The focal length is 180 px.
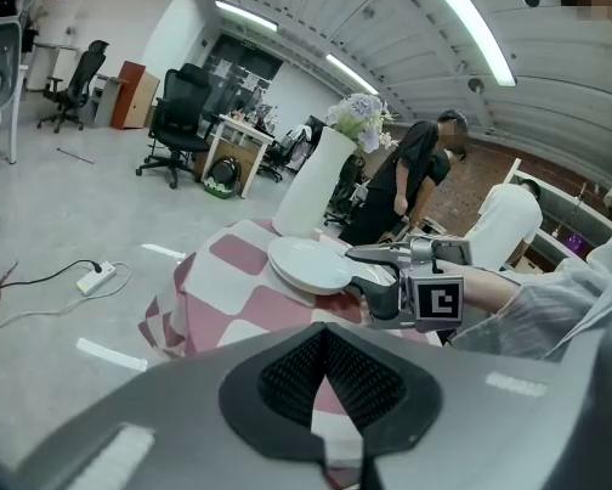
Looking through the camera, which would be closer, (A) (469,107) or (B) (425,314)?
(B) (425,314)

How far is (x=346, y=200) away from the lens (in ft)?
10.19

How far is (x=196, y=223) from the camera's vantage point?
1308 mm

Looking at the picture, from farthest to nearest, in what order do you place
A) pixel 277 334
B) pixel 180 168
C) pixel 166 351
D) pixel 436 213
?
pixel 436 213 > pixel 180 168 > pixel 166 351 > pixel 277 334

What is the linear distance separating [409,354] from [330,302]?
8.74 inches

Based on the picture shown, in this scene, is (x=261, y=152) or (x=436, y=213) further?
(x=436, y=213)

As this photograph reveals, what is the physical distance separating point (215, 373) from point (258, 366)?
1.7 cm

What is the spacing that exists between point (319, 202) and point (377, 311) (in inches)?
9.22

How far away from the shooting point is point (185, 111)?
1.45 meters

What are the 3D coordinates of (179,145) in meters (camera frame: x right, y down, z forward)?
(-1.103, -0.836, 1.307)

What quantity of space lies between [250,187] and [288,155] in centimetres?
128.1

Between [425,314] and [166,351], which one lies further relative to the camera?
[166,351]

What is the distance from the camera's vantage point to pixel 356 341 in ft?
0.28

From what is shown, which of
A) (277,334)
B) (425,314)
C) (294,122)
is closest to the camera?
(277,334)

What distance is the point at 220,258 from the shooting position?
0.25 meters

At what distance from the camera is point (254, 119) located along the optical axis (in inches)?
95.18

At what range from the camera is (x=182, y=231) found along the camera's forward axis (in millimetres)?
1170

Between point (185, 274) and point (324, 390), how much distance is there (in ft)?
0.74

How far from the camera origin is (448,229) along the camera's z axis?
2.25 m

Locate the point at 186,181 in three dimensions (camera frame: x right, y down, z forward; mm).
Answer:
(-1252, -642, 1697)

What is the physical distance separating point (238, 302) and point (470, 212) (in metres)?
3.04

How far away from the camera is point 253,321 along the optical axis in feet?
0.64

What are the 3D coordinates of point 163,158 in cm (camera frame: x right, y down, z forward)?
(-143.4, -83.5, 149.7)
